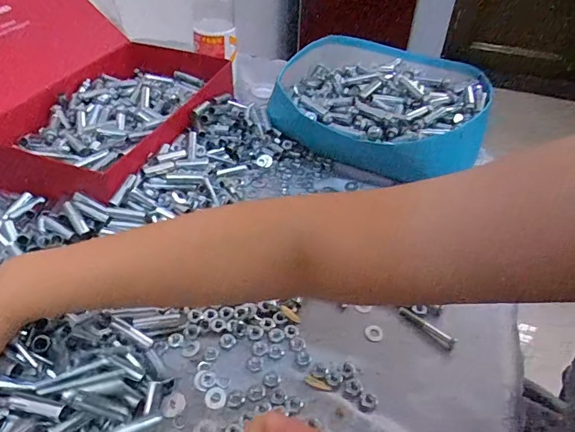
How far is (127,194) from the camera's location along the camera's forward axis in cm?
46.6

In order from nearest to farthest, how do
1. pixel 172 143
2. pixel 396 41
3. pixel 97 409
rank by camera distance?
1. pixel 97 409
2. pixel 172 143
3. pixel 396 41

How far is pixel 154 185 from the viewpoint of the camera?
1.581 feet

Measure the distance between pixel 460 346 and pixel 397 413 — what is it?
0.094 metres

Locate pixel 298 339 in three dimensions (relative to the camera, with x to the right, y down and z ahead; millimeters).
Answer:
(10, 110, 396)

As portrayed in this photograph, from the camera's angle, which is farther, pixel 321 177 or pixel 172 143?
pixel 321 177

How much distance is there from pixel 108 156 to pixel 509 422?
46.4cm

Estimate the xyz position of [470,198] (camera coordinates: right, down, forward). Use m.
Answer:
(0.120, -0.012, 0.289)

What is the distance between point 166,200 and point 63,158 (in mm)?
122

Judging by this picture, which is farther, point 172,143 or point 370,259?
point 172,143

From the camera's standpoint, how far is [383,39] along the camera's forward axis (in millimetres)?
961

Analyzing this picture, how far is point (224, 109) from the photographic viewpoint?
1.962 feet

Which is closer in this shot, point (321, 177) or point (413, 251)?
point (413, 251)

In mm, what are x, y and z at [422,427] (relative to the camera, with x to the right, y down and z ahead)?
(106, 166, 346)

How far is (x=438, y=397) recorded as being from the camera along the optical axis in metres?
0.368

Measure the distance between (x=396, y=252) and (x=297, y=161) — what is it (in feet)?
0.996

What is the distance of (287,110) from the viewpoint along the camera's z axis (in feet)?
1.835

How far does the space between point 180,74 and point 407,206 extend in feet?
1.645

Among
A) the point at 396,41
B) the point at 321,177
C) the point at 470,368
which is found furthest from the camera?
the point at 396,41

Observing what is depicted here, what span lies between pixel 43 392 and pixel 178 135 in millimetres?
326

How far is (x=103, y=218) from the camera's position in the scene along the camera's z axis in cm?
45.1

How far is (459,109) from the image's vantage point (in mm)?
563

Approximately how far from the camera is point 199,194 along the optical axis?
0.498 metres
